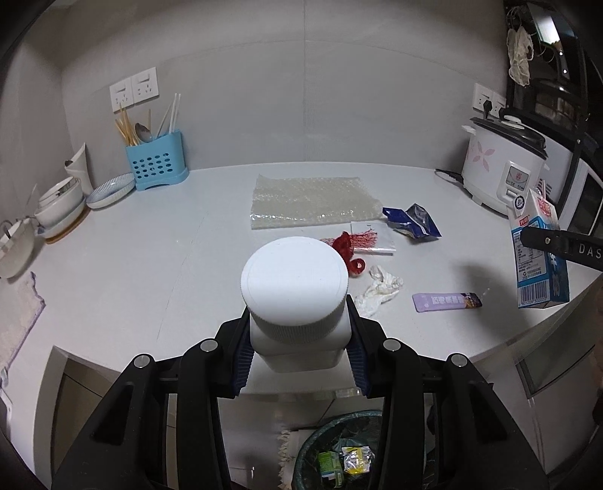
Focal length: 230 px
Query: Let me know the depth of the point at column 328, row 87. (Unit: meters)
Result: Approximately 0.461 meters.
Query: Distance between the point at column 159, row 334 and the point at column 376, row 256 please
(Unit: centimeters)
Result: ~29.4 centimeters
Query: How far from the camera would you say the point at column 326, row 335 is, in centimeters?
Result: Roughly 8.4 centimeters from the viewpoint.
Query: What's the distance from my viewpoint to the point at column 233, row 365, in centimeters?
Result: Roughly 7.3 centimeters from the viewpoint.
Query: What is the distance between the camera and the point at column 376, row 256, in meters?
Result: Roughly 0.310 meters from the viewpoint.
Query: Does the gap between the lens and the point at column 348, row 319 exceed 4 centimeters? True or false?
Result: True
